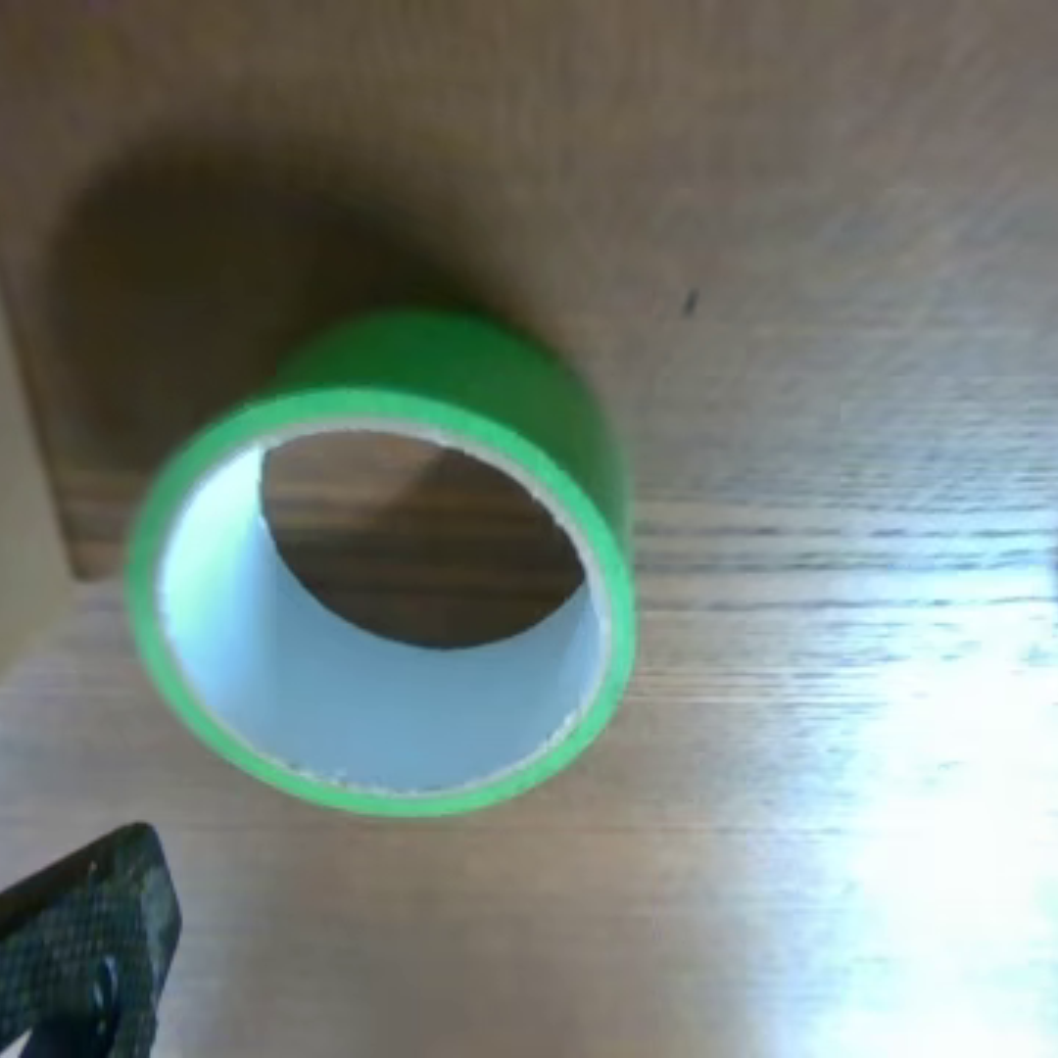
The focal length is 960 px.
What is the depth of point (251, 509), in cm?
20.7
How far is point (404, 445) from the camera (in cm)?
20.7
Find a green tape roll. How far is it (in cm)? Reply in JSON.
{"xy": [395, 730], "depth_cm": 20.3}
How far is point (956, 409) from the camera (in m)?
0.21
